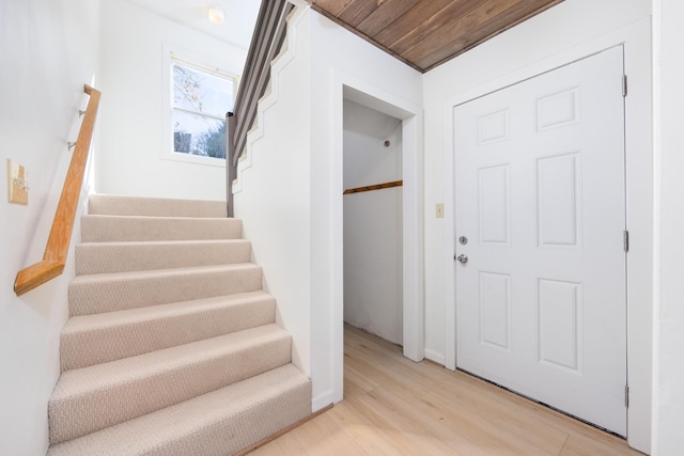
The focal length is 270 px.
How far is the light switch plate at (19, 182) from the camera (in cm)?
82.3
